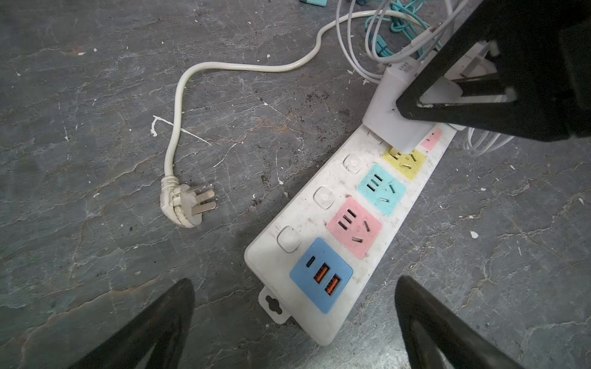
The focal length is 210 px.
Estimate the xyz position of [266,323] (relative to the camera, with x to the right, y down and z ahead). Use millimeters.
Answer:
(-22, 104, 155)

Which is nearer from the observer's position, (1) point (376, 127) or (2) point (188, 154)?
(1) point (376, 127)

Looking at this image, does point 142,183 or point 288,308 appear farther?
point 142,183

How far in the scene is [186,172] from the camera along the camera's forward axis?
0.196m

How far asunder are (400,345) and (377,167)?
0.132m

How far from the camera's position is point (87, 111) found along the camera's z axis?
210 millimetres

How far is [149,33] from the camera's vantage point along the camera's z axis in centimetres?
26.6

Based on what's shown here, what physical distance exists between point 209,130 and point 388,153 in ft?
0.593

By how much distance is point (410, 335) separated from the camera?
8.2cm

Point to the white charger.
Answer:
[391,107]

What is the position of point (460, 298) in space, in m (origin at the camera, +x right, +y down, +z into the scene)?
(0.141, 0.100, 0.177)

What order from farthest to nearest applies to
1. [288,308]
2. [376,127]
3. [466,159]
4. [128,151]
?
[466,159] → [128,151] → [376,127] → [288,308]

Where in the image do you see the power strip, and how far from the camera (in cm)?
(339, 181), 17.5 cm

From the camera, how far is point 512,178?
0.781ft

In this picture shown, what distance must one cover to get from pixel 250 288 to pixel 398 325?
0.120 m

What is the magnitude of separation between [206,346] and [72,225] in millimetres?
140

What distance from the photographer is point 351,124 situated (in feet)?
0.798

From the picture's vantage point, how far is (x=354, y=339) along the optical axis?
15.7 centimetres

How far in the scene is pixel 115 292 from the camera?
0.496ft
